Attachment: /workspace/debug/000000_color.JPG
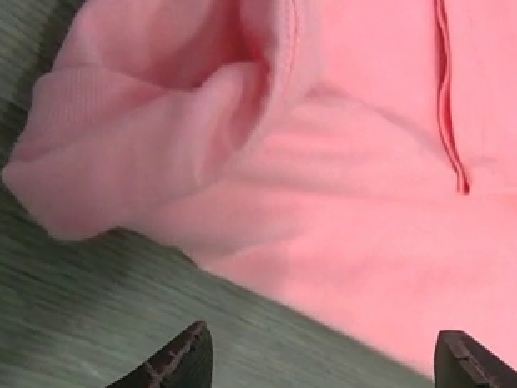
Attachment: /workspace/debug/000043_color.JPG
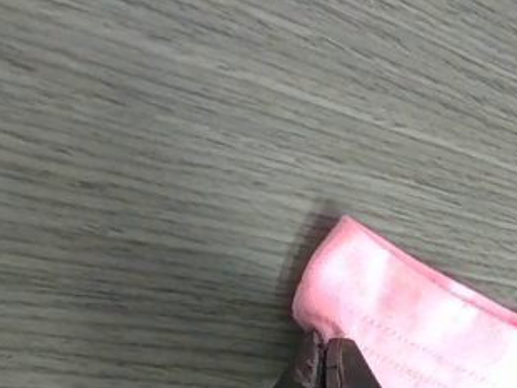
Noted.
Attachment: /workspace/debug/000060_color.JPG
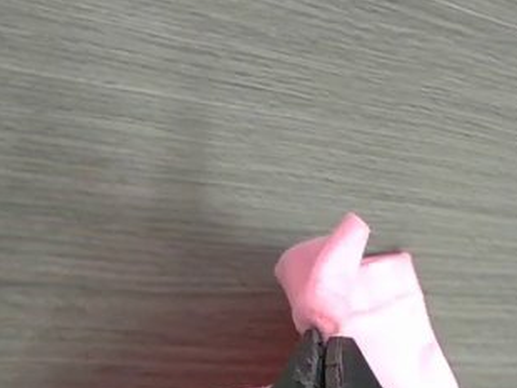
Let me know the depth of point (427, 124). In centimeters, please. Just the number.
29.4
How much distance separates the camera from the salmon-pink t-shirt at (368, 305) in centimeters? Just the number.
25.9
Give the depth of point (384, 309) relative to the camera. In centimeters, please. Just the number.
26.4
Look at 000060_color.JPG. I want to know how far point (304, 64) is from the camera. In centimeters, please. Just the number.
27.6
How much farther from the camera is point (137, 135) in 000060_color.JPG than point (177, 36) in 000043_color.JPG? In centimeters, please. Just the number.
12.0
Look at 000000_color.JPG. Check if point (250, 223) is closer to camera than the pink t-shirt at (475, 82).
yes
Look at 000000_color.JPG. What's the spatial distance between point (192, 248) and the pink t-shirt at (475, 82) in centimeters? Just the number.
13.6
